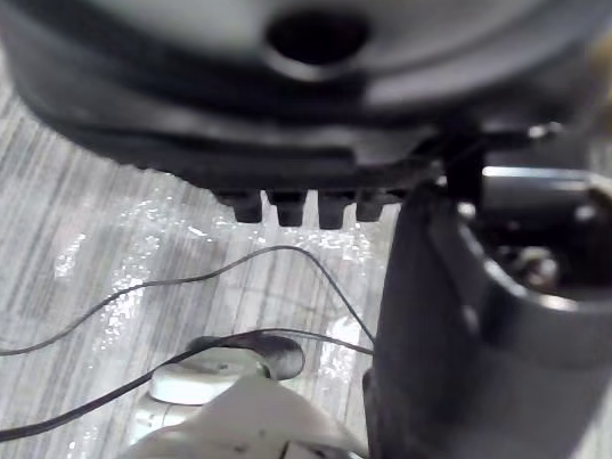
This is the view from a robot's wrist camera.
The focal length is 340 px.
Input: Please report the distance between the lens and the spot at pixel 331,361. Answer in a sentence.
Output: The spot at pixel 331,361 sits about 61.0 centimetres away.
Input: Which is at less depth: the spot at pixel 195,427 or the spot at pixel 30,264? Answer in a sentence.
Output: The spot at pixel 195,427 is in front.
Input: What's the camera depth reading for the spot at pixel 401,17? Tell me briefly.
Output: Roughly 4.3 centimetres.
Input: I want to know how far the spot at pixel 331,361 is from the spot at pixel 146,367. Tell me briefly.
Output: About 32.4 centimetres.
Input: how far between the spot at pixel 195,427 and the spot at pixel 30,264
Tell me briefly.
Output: Somewhere around 70.7 centimetres.
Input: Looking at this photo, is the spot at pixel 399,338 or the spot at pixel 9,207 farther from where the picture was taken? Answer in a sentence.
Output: The spot at pixel 9,207 is farther.
